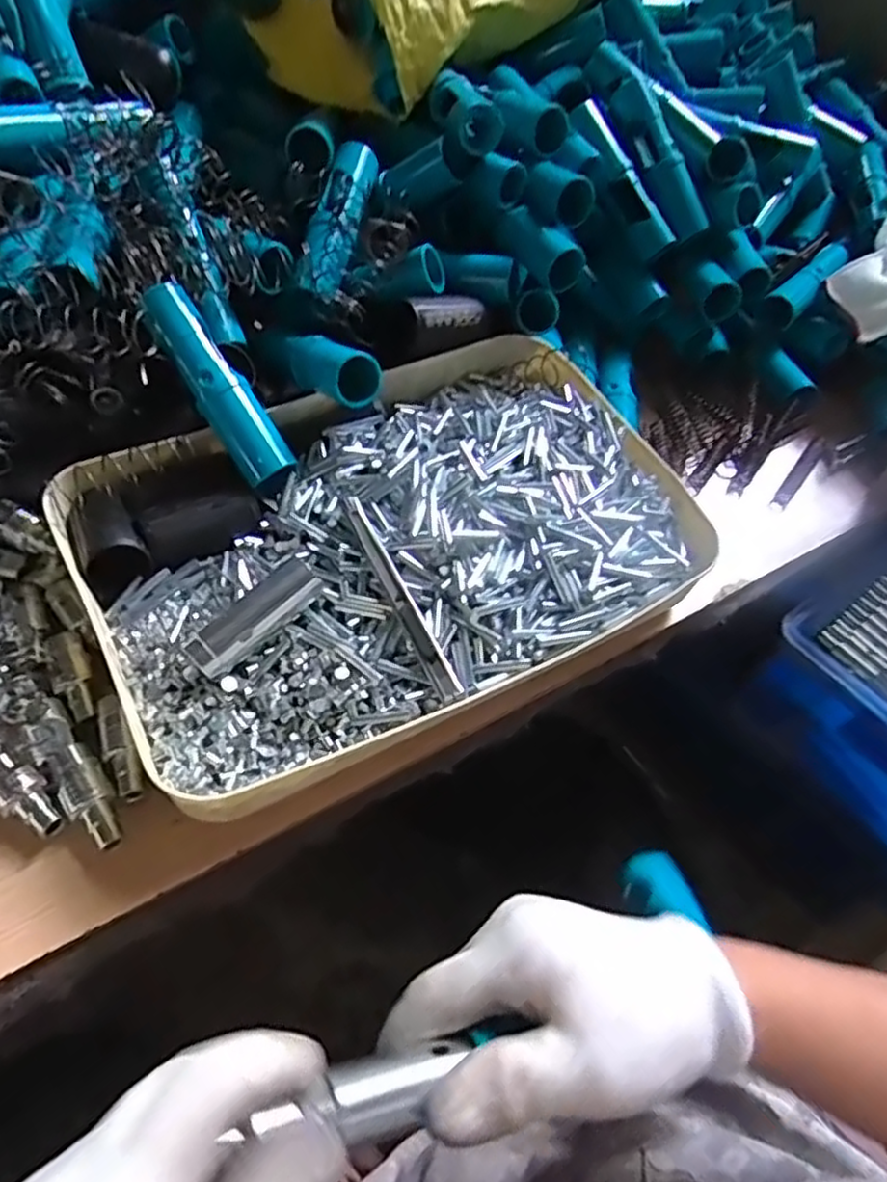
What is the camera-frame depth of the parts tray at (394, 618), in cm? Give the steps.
Edge pixels: (123, 717), (694, 498)
Physical size across the view ≈ 34.7 cm
Apparent size = √((694 − 123)² + (717 − 498)²) = 612 px
Focal length ≈ 700 px
Distance = focal length × physical size / apparent size = 700 × 34.7 / 612 = 39.7 cm
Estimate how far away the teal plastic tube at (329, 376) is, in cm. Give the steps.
Edge pixels: (261, 345), (381, 388)
Physical size across the view ≈ 7.4 cm
Apparent size = √((381 − 261)² + (388 − 345)²) = 127 px
Distance = focal length × physical size / apparent size = 700 × 7.4 / 127 = 40.8 cm
